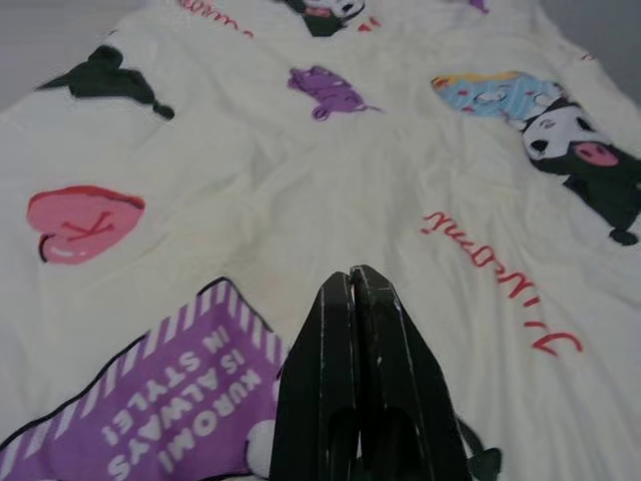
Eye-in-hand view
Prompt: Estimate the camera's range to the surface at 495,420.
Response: 225 millimeters.

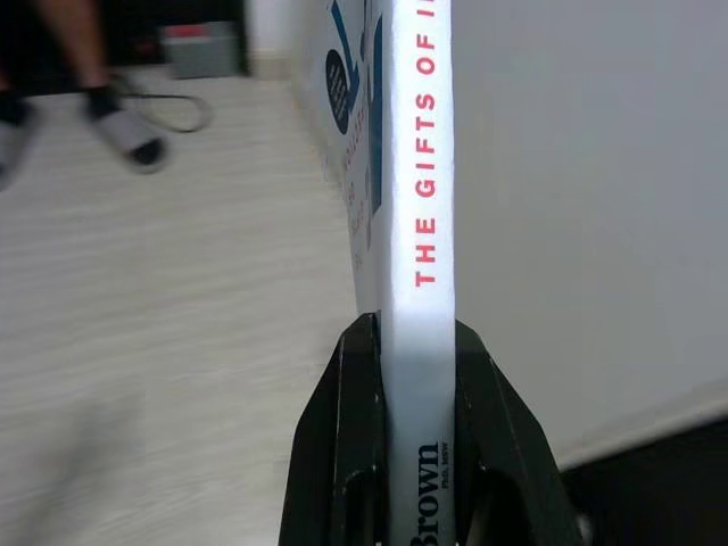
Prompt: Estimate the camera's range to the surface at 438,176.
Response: 78 millimeters.

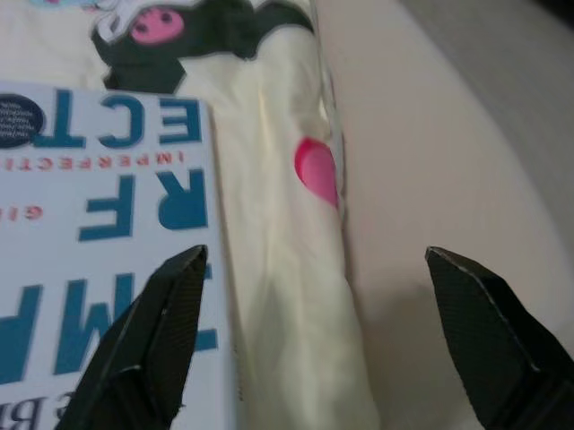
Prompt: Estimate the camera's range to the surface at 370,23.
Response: 320 millimeters.

